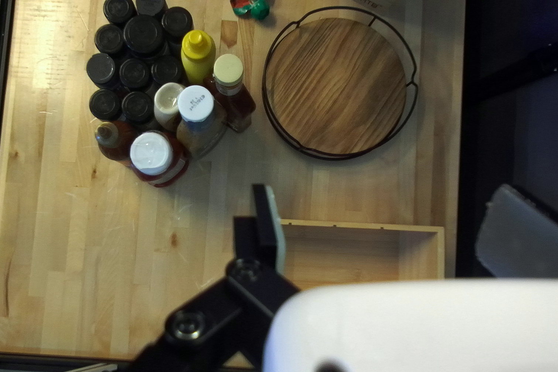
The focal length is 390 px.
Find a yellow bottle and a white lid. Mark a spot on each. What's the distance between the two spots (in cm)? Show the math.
Yellow bottle: at (197, 43), depth ≈ 50.0 cm
White lid: at (150, 149), depth ≈ 49.3 cm
Gap in the image plane ≈ 15.0 cm
Depth gap = 50.0 − 49.3 = 0.7 cm
Distance = √(gap in the image plane² + depth gap²) = √(15.0² + 0.7²) = 15.0 cm
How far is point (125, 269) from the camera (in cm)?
63.5
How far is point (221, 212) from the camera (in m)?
0.640
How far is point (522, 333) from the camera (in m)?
0.074
